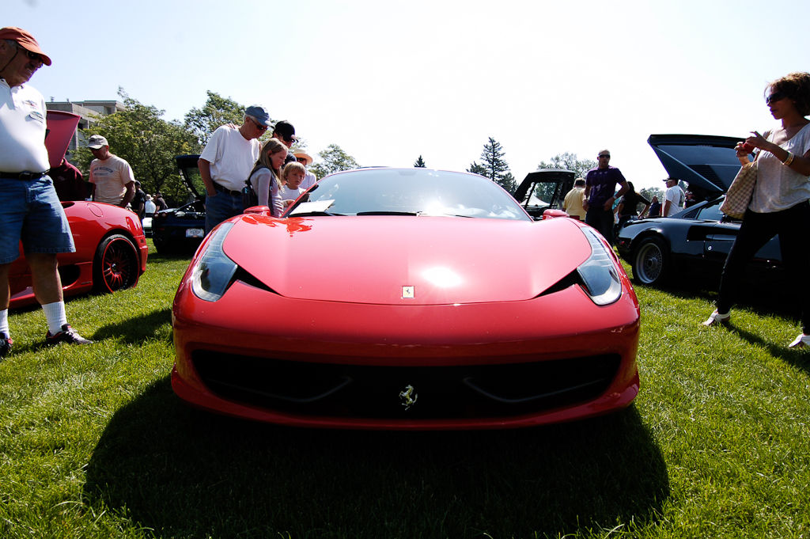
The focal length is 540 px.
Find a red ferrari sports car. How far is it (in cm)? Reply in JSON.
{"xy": [405, 310], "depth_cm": 196.4}
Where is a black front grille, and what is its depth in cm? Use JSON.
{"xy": [394, 379], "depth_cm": 192.0}
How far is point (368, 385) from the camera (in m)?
1.938
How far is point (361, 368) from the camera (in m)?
1.917
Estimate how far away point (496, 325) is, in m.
1.926
